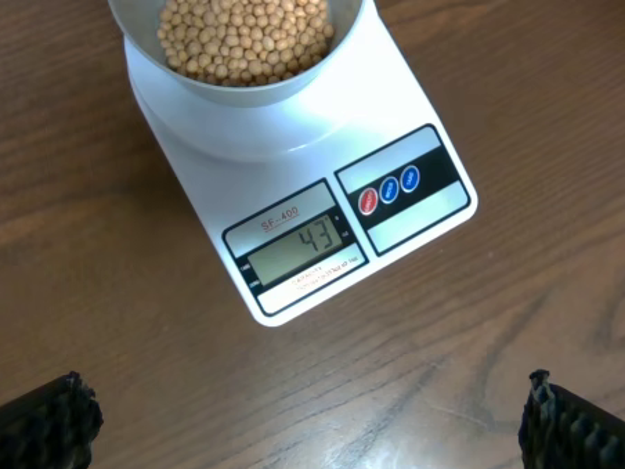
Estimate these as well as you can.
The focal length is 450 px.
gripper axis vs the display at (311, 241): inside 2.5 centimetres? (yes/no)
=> no
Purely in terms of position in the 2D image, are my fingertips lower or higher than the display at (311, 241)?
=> lower
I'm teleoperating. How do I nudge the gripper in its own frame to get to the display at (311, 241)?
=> left by 0.001 metres / down by 0.037 metres / forward by 0.162 metres
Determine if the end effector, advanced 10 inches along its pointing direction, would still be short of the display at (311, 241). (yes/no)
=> no
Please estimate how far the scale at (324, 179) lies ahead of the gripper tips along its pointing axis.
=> ~0.179 metres
